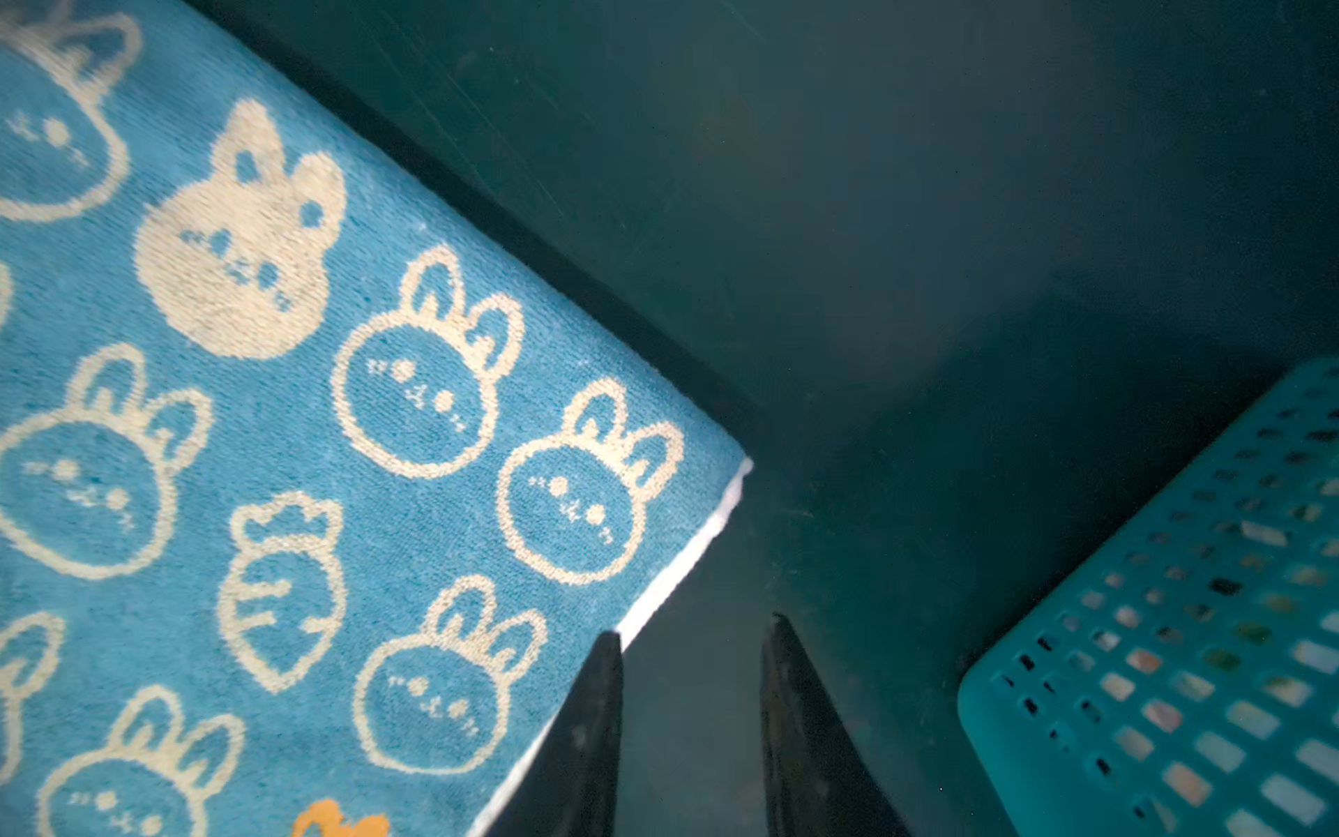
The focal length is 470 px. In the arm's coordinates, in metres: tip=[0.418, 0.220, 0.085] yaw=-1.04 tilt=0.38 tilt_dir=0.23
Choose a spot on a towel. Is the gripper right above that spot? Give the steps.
Towel: at (351, 478)
Going straight down, the gripper lands at: (646, 534)
Error right in the image ≈ -0.091 m
Error up in the image ≈ 0.020 m
Image right, in the arm's axes = (cos(yaw), sin(yaw)) = (cos(-1.04), sin(-1.04)) = (0.506, -0.862)
Image up, in the arm's axes = (-sin(yaw), cos(yaw)) = (0.862, 0.506)
Move = error right · image right + error up · image up = -0.091 · (0.506, -0.862) + 0.020 · (0.862, 0.506) = (-0.029, 0.089) m
Target = tip + move = (0.418, 0.220) + (-0.029, 0.089) = (0.389, 0.309) m
Distance to move = √((-0.029)² + 0.089²) = 0.094 m
Lined up (within 0.02 m)? 0.094 ≥ 0.02, so no
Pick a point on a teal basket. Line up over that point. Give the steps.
Teal basket: at (1151, 707)
Going straight down, the gripper lands at: (646, 534)
Error right in the image ≈ 0.133 m
Error up in the image ≈ -0.034 m
Image right, in the arm's axes = (cos(yaw), sin(yaw)) = (cos(-1.04), sin(-1.04)) = (0.506, -0.862)
Image up, in the arm's axes = (-sin(yaw), cos(yaw)) = (0.862, 0.506)
Move = error right · image right + error up · image up = 0.133 · (0.506, -0.862) + (-0.034) · (0.862, 0.506) = (0.038, -0.132) m
Target = tip + move = (0.418, 0.220) + (0.038, -0.132) = (0.456, 0.088) m
Distance to move = √(0.038² + (-0.132)²) = 0.137 m
Lined up before the move (within 0.02 m)? 0.137 ≥ 0.02, so no
